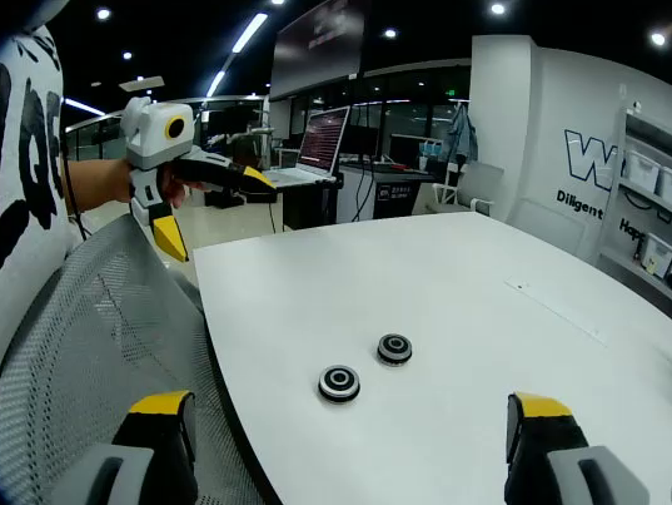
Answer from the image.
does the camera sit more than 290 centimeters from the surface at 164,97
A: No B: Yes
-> B: Yes
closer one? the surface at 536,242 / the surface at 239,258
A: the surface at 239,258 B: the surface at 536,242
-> A: the surface at 239,258
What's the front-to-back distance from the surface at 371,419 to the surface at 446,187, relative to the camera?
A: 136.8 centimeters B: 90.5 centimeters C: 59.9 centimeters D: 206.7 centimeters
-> D: 206.7 centimeters
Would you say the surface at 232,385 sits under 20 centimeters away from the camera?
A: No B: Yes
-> A: No
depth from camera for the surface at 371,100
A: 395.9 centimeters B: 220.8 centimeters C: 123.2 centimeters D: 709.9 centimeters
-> A: 395.9 centimeters
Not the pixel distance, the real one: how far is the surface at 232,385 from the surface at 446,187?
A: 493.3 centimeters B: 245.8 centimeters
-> B: 245.8 centimeters
